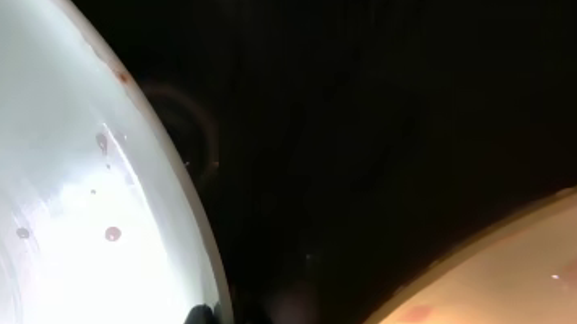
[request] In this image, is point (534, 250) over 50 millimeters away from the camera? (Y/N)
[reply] Y
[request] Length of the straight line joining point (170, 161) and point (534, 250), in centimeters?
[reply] About 6.5 centimeters
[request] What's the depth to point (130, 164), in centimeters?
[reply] About 9.2 centimeters
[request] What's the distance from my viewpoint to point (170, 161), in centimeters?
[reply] About 9.2 centimeters
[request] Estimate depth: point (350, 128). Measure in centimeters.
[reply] About 9.4 centimeters
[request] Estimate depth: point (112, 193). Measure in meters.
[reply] About 0.094 meters
